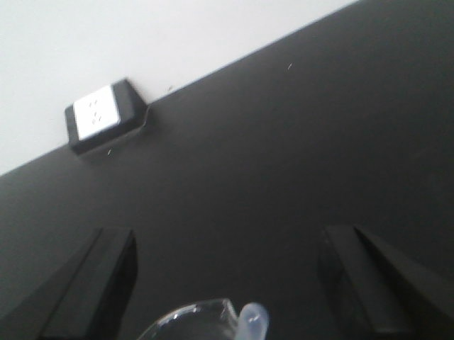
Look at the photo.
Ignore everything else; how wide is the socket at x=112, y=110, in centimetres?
The socket at x=112, y=110 is approximately 14.5 cm in width.
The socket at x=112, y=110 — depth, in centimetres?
Along the camera's viewing axis, the socket at x=112, y=110 is 63.0 cm out.
